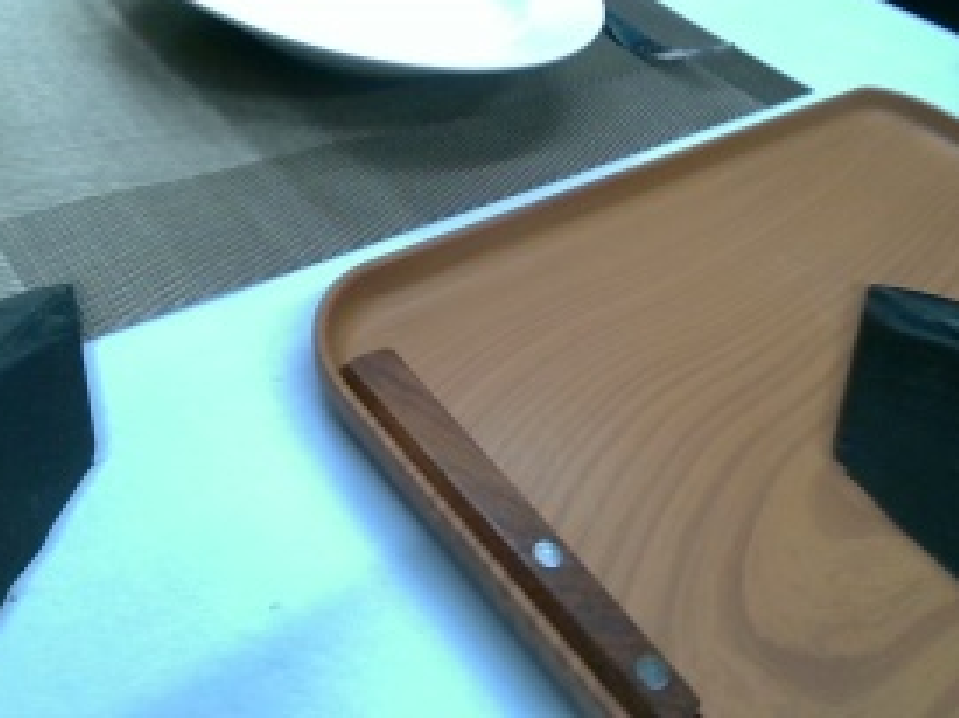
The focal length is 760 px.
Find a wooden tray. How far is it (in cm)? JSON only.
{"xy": [586, 359], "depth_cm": 21.3}
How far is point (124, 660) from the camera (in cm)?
13.6
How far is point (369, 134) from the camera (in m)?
0.283
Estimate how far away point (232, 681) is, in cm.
13.7
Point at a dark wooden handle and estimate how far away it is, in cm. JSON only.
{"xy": [544, 569], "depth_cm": 14.9}
